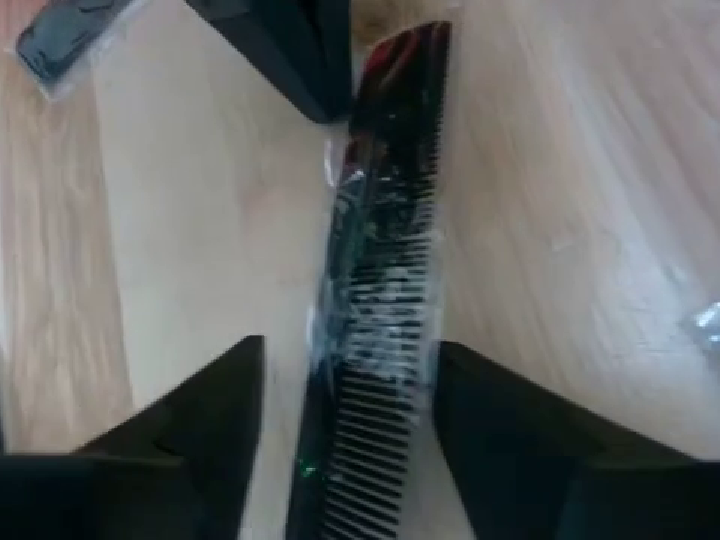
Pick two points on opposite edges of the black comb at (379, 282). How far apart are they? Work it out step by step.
Actual size ~ 2.6 cm
Endpoints: (325, 275), (432, 290)
Apparent size = sqrt((432 - 325)**2 + (290 - 275)**2) = 108 px
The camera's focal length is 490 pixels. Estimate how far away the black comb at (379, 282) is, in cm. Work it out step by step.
Distance from the camera = focal length * actual size / apparent size = 490 * 2.6 / 108 = 11.8 cm
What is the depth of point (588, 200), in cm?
10.4
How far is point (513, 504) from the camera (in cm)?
7.1
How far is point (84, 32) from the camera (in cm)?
17.2
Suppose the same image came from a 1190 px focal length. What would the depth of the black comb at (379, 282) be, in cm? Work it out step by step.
Distance from the camera = focal length * actual size / apparent size = 1190 * 2.6 / 108 = 28.6 cm
